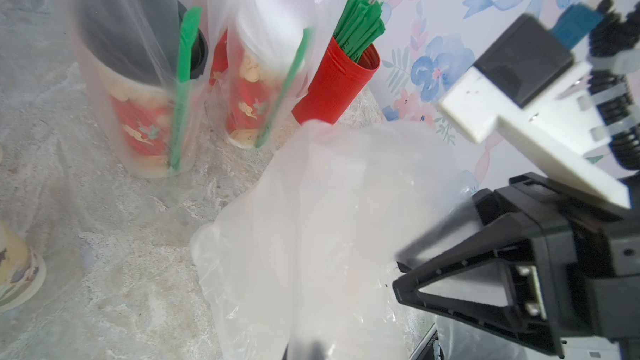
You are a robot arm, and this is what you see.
Operator: When adding a border on one side to centre the green straw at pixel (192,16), which side is left without a border, left or right?
1) left
2) right
Robot: 2)
Operator: Which edge of the green straw, right or left as the camera sees it, should a person grab to hold it at the end nearest the gripper?
1) left
2) right
Robot: 2)
Operator: If a robot cleared objects in order of distance from the camera, farthest first, would the green straw be cleared before the white lid?
1) no
2) yes
Robot: 1)
